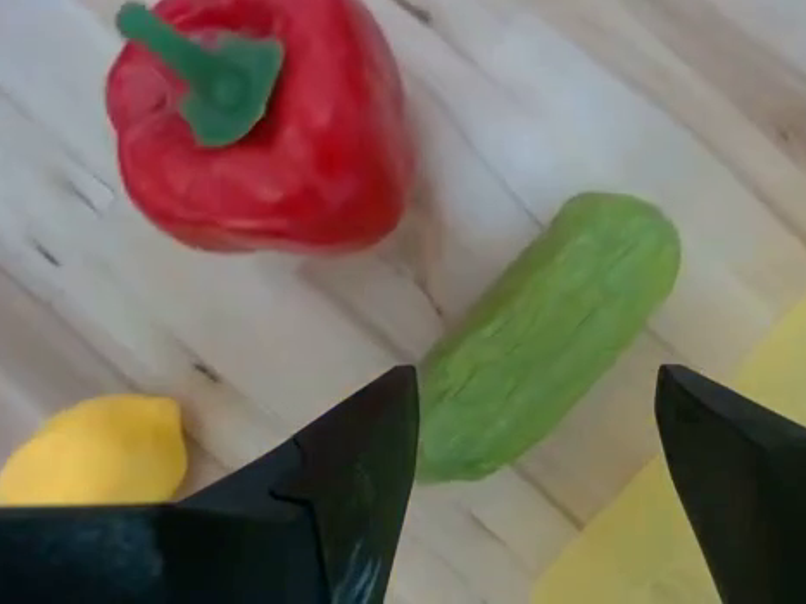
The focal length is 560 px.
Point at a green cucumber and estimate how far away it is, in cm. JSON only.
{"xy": [511, 368], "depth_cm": 16.5}
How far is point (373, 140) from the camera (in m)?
0.138
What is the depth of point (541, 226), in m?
0.206
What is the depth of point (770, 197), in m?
0.201
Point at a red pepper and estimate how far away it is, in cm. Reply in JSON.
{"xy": [266, 164], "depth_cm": 13.2}
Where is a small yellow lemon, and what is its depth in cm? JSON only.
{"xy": [106, 456], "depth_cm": 17.9}
